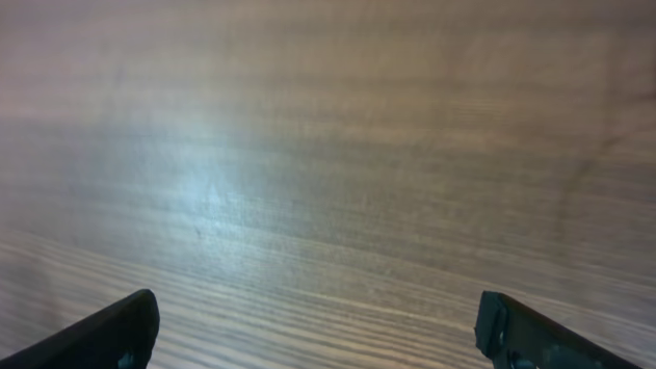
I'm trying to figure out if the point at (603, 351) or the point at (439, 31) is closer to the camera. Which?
The point at (603, 351)
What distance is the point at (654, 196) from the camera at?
Around 203 mm
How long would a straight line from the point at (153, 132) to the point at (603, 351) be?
Around 346 mm
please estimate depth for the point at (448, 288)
Around 215 mm
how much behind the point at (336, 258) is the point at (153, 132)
Around 80 mm
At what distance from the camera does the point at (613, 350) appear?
Around 185 mm
